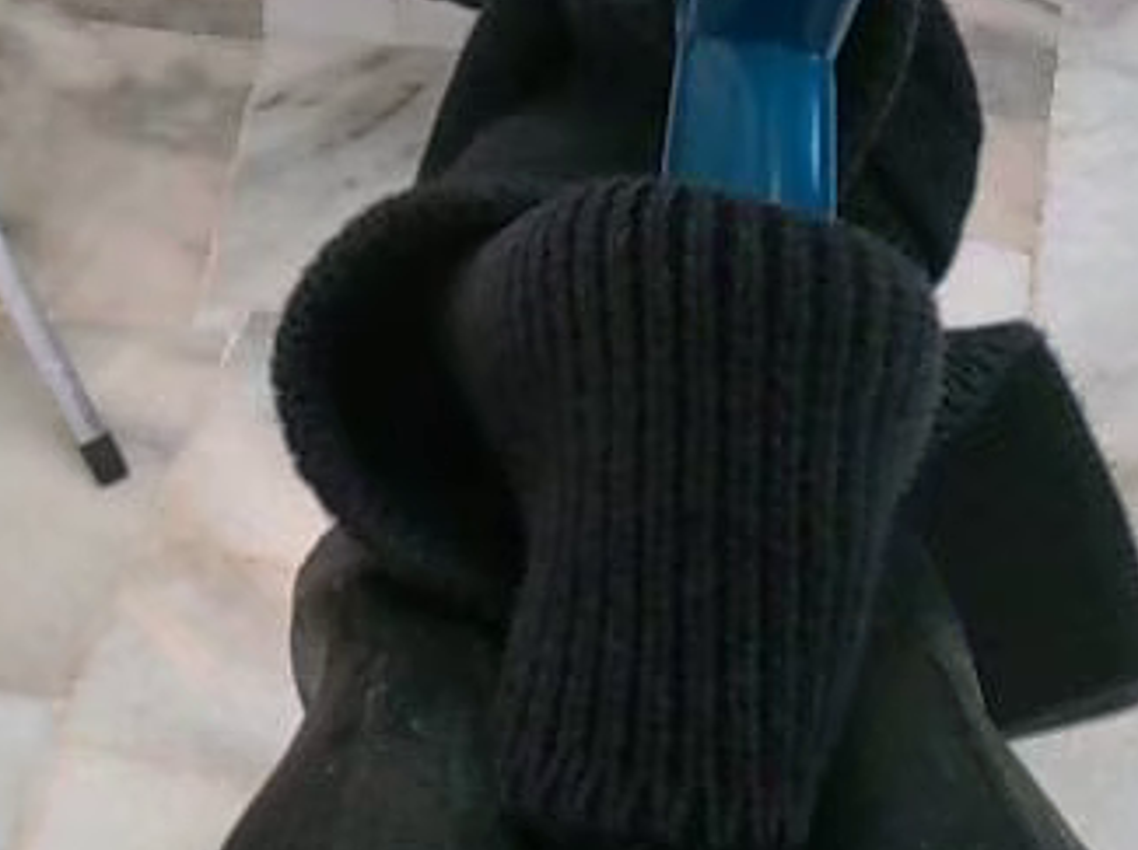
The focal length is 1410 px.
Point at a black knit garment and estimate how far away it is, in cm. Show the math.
Location: (698, 369)
Edge pixels: (605, 839), (722, 196)
Apparent size = √((722 - 605)² + (839 - 196)²) = 654 px
True size ≈ 2.8 cm
Depth = focal length × true size / apparent size = 1410 × 2.8 / 654 = 6.0 cm
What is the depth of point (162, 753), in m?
0.817
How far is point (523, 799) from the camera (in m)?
0.061
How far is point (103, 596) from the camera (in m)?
0.875
